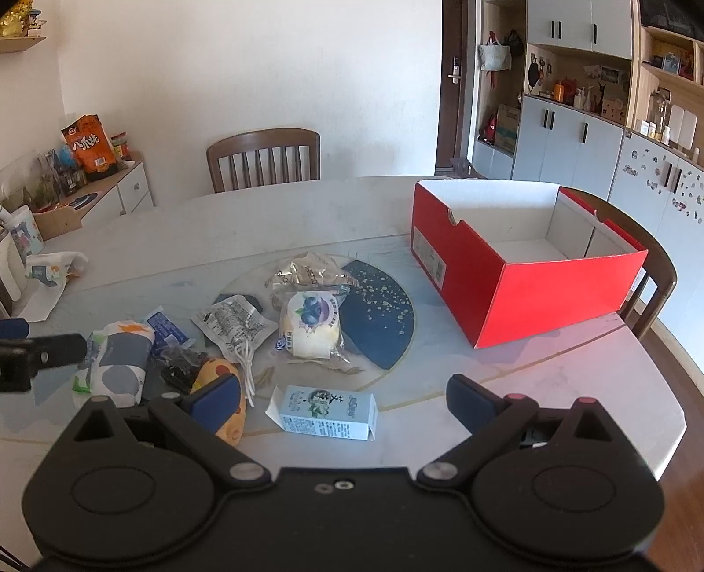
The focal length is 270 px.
Prompt: Depth ordering question: the surface at (255,466) in front of the surface at (435,319) relative to the camera?
A) Yes
B) No
Response: A

Prompt: How far into the scene is the surface at (401,280), counting from the camera?
A) 0.633 m
B) 0.366 m
Response: B

Prompt: How far off is the surface at (551,294) from the surface at (375,431)?
A) 0.121 m
B) 0.223 m
Response: B

Prompt: Give me the depth of the surface at (551,294).
A) 0.442 m
B) 1.470 m
C) 0.806 m
D) 0.242 m
Response: D

Prompt: What is the distance between the camera and the surface at (484,291)?
A) 0.251 m
B) 0.179 m
C) 0.091 m
D) 0.128 m
Response: A

Prompt: how far away is the surface at (375,431) from the camera in this shot
A) 0.227 m
B) 0.116 m
Response: A

Prompt: Could you estimate how far the surface at (577,298) is from the camera?
A) 0.120 m
B) 0.256 m
Response: B

